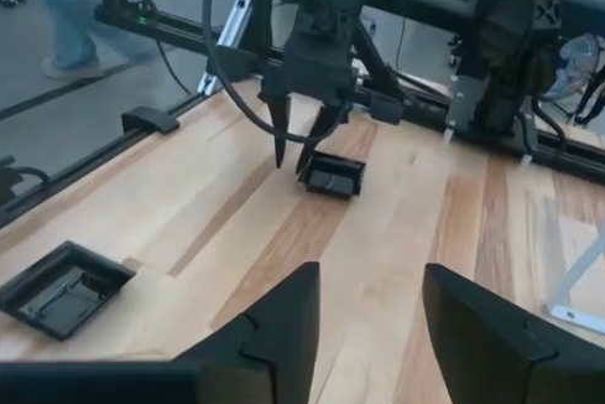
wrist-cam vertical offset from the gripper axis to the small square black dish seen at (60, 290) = 9.0 cm down
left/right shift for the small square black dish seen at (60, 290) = 19.9 cm left
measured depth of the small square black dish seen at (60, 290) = 27.1 cm
